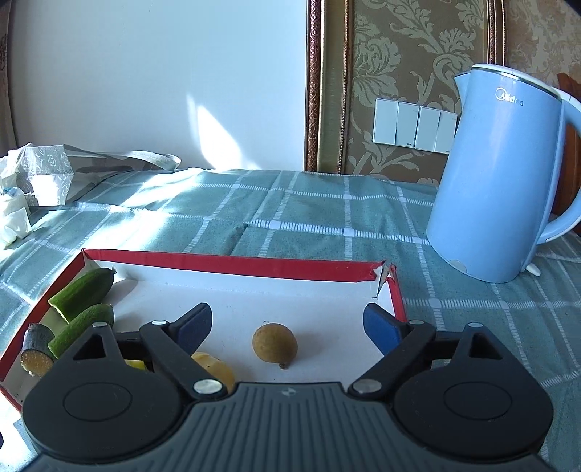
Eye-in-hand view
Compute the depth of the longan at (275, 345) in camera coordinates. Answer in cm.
It's about 17.1 cm away.
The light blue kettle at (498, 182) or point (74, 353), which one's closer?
Point (74, 353) is the nearer one.
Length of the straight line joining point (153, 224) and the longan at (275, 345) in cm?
My estimate is 26.4 cm.
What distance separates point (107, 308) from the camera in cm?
I'd say 18.7 cm.
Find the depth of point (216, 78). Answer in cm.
Maybe 53.2 cm.
